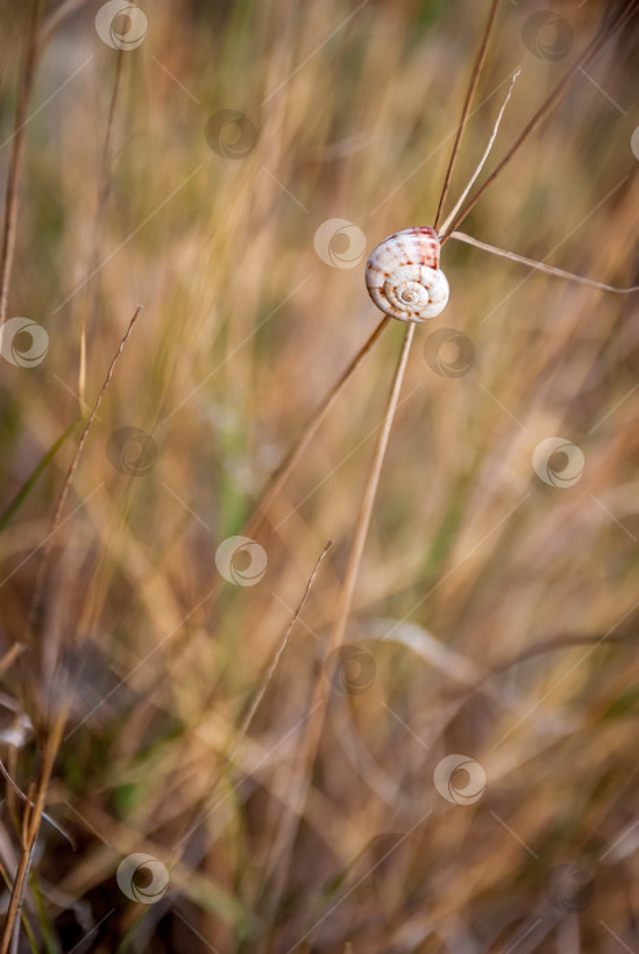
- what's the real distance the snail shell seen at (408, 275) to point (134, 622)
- 0.118 metres
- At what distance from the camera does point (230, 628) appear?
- 0.234 metres
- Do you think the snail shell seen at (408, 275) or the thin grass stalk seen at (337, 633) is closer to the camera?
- the snail shell
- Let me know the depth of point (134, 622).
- 0.248 metres
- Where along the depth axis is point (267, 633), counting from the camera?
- 0.250 metres
